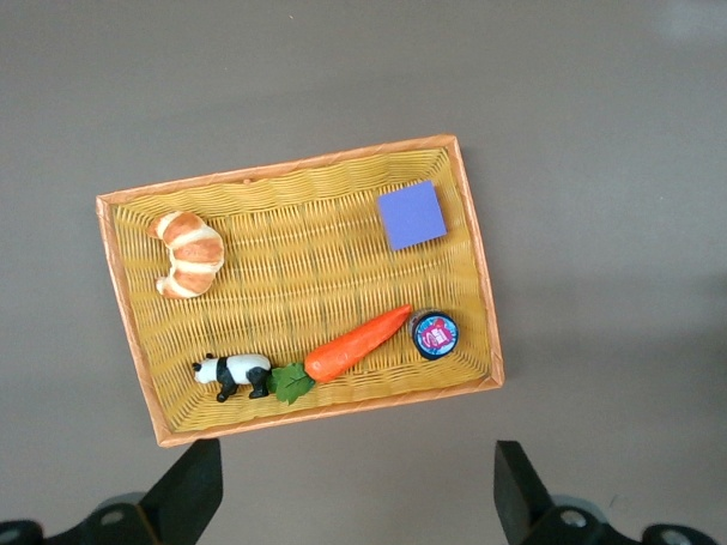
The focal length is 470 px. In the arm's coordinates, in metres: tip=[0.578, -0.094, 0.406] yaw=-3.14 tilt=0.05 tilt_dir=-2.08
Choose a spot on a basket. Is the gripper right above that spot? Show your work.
Basket: pixel (309, 270)
Going straight down, the gripper lands at: (370, 332)
Error right in the image ≈ -0.073 m
Error up in the image ≈ 0.075 m
Image right, in the arm's axes = (cos(yaw), sin(yaw)) = (cos(-3.14), sin(-3.14)) = (-1.000, -0.002)
Image up, in the arm's axes = (-sin(yaw), cos(yaw)) = (0.002, -1.000)
Move = error right * image right + error up * image up = -0.073 * (-1.000, -0.002) + 0.075 * (0.002, -1.000) = (0.073, -0.075) m
Target = tip + move = (0.578, -0.094) + (0.073, -0.075) = (0.651, -0.169) m
Length of the move = sqrt(0.073^2 + (-0.075)^2) = 0.105 m
Lined up (within 0.02 m)? 0.105 >= 0.02, so no
